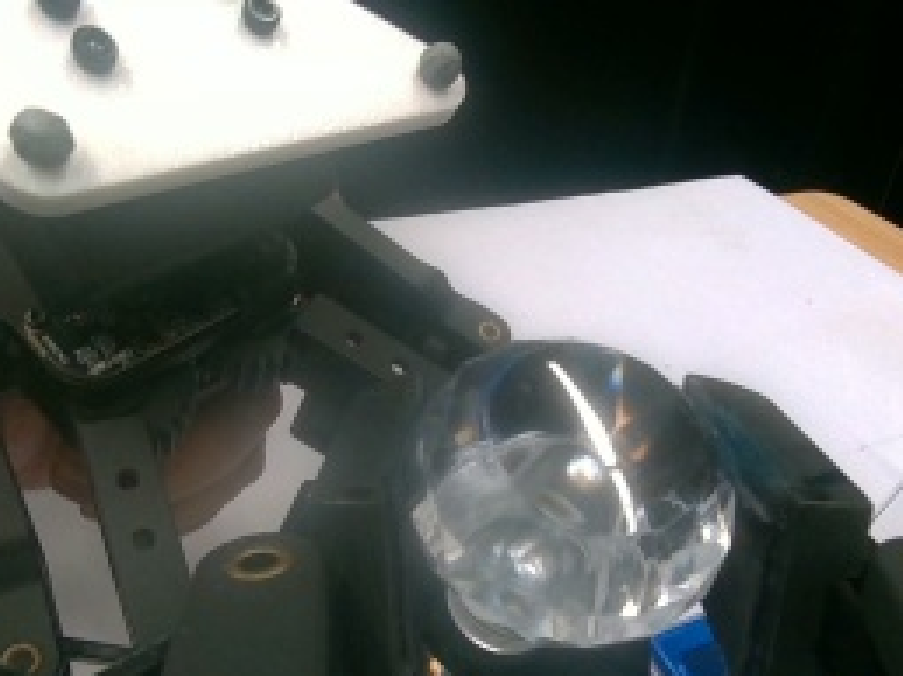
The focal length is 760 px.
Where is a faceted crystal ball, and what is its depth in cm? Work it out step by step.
Pixel: (572, 502)
Endpoints: (414, 497), (733, 497)
Size in the image = 733 − 414 = 319 px
Actual size ≈ 3.4 cm
Depth = focal length × actual size ÷ size in the image = 760 × 3.4 ÷ 319 = 8.1 cm
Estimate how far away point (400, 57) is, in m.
0.100
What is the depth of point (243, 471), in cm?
17.9
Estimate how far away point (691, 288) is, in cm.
43.8
